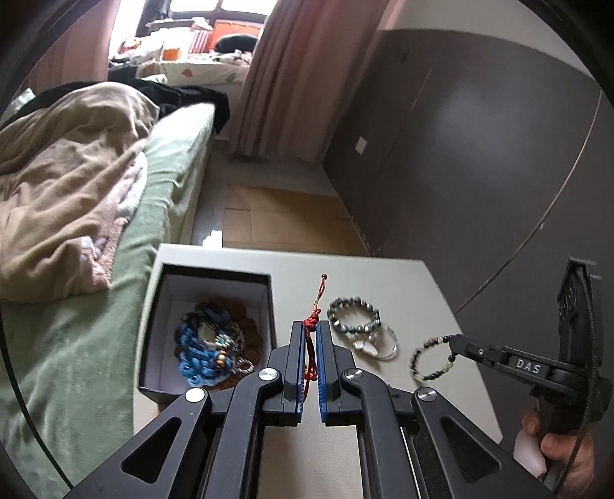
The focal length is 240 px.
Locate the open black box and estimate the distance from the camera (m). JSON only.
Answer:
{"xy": [215, 271], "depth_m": 0.202}

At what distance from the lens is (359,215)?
1222mm

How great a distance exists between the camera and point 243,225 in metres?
1.00

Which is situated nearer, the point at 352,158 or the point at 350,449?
the point at 350,449

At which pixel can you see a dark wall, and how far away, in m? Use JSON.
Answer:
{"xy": [480, 154], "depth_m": 0.546}

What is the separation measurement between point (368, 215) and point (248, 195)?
2.041 feet

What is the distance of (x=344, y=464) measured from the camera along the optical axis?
0.527 feet

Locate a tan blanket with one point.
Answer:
(65,184)

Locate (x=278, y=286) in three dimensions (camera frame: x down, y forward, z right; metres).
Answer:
(0.023, 0.283, -0.036)

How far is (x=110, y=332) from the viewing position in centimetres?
17.3

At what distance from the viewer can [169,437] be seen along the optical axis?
4.7 cm

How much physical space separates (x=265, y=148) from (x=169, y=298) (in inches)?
56.89

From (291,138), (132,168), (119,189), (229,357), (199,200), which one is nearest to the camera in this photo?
(229,357)

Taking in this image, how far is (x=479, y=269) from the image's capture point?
58.2cm

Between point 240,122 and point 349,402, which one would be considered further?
point 240,122

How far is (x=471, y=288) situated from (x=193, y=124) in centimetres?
103.1

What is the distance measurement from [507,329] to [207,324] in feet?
2.34

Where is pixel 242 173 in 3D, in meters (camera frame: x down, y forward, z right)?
(-0.560, 1.299, -0.395)

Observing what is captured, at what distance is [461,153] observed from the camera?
616 millimetres

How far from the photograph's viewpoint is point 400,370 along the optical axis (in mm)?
249

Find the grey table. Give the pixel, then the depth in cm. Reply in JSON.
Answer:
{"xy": [384, 276], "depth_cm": 35.1}

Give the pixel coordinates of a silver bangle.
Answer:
(380,342)

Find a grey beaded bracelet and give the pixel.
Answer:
[353, 315]
